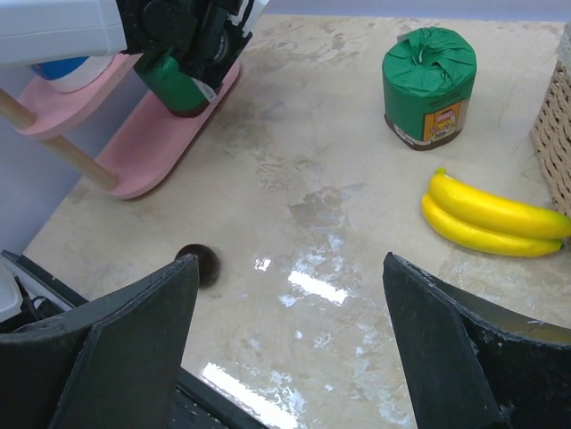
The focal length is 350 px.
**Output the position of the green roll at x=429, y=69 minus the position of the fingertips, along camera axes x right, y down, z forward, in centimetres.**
(16.8, -20.0, 27.3)

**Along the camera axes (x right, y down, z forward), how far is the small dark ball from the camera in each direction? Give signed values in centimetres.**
(-11.6, 6.0, 48.7)

